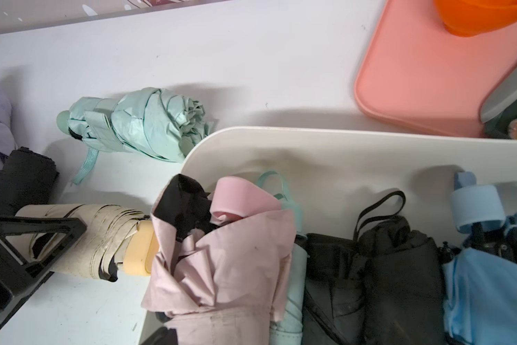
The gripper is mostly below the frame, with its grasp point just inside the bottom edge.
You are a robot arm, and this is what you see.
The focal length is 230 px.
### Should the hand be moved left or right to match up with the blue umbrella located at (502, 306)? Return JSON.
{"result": "right"}

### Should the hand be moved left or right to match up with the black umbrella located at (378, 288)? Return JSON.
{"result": "right"}

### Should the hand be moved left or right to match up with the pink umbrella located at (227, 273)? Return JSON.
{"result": "left"}

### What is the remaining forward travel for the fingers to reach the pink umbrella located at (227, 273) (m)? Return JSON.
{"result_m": 0.039}

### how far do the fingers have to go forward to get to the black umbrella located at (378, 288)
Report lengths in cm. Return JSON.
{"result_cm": 6.3}

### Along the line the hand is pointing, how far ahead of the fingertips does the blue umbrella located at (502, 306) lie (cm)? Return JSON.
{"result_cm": 4.3}

